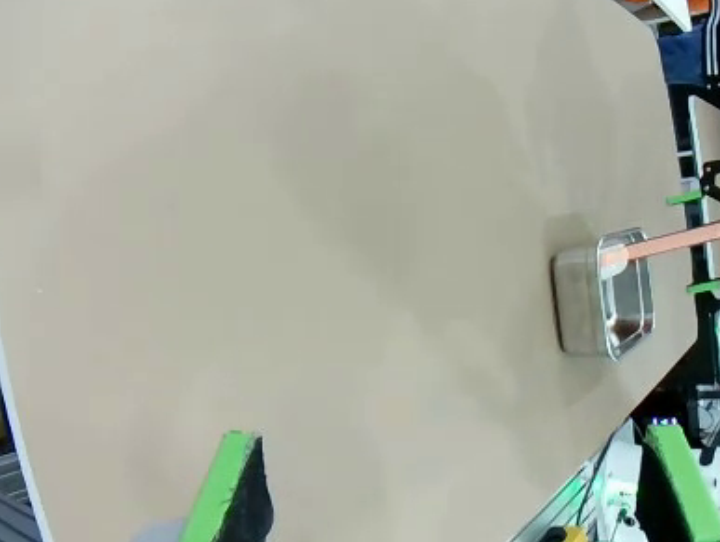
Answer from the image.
[INFO] viewer distance to the spot at (536, 319): 62.4 centimeters.
[INFO] the spot at (592, 474) camera depth: 105.2 centimeters.
[INFO] the spot at (626, 248) depth value: 66.1 centimeters.
[INFO] proximity winner the spot at (387, 246) vs the spot at (598, 271): The spot at (387, 246).
[INFO] nearest pick (the spot at (240, 328), the spot at (573, 226)): The spot at (240, 328).
[INFO] true distance the spot at (598, 271) to the spot at (536, 319): 7.6 centimeters.
